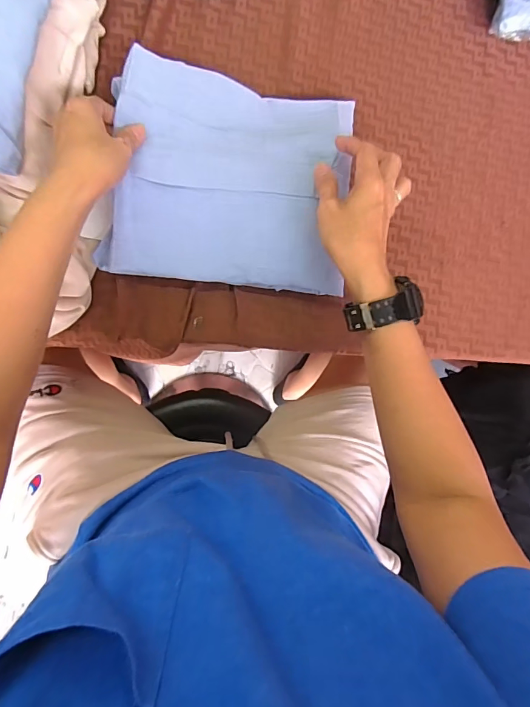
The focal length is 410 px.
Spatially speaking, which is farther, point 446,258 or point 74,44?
point 446,258

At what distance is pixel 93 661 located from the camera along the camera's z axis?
220 millimetres

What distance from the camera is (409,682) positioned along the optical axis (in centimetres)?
21.2

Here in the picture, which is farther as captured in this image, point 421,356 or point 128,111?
point 128,111

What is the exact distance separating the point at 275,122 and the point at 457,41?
0.285 meters

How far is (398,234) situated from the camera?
1.630 feet

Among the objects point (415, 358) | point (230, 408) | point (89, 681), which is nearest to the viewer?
point (89, 681)

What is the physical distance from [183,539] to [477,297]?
436 mm

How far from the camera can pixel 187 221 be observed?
1.399 ft

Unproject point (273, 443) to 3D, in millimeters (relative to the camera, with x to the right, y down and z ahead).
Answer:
(12, 123, 560)

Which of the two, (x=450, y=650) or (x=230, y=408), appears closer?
(x=450, y=650)

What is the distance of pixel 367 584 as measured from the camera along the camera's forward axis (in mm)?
262

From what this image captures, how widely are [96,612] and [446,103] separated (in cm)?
63.0

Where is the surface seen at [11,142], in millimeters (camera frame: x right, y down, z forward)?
(-218, -181, 351)

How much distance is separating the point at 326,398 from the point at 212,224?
0.939ft

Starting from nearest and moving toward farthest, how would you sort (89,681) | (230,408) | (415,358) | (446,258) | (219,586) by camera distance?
(89,681) < (219,586) < (415,358) < (446,258) < (230,408)

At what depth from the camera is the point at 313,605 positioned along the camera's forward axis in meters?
0.260

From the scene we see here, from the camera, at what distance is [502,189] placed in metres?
0.521

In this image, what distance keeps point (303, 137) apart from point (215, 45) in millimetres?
161

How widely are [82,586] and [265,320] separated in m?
0.310

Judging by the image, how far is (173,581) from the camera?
270 mm

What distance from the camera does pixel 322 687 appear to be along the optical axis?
0.220 m

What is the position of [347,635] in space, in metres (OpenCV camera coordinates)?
(0.048, 0.166, 0.241)
